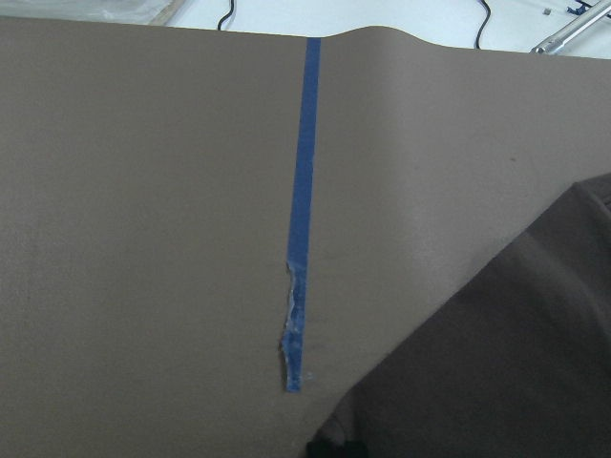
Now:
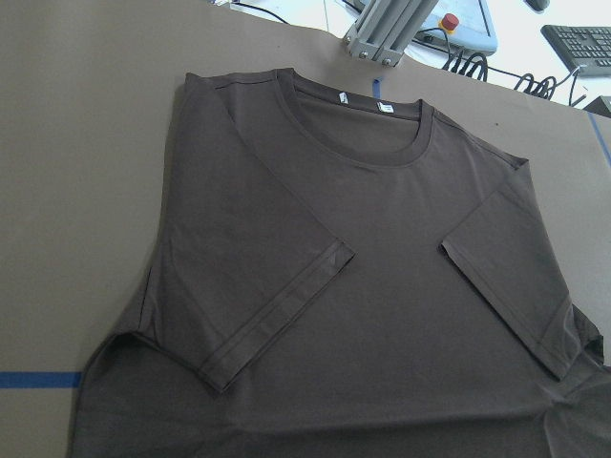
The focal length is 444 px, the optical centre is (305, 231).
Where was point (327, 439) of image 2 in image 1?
out of view
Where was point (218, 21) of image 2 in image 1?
[604, 77]
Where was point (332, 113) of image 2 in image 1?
out of view
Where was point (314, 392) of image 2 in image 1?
out of view
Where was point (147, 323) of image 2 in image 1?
out of view
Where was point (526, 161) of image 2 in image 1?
out of view
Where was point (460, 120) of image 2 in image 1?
out of view
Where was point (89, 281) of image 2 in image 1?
out of view
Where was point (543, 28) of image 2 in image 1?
out of view
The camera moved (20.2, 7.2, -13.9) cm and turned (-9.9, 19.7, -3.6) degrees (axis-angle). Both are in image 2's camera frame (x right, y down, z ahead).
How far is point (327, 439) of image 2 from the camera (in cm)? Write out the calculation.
Same point in image 1: out of view, so can't triangulate
Depth ≈ 32.9 cm
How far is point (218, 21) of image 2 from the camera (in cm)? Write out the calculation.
Same point in image 1: (604, 77)
Lens distortion: small
Corrected for the turn = (604, 77) rotated by (9.9, -19.7, 3.6) degrees = (440, 30)
Shift in x = 440 − 218 = 222 px
Pixels from centre = 440 − 305 = 135 px
Depth = (focal length × move right − pixels from centre × move ahead) ÷ shift = (444 × 20.2 − 135 × (-13.9)) ÷ 222 = (8968.8 − (-1876.5)) ÷ 222 = 10845.3 ÷ 222 = 48.9 cm
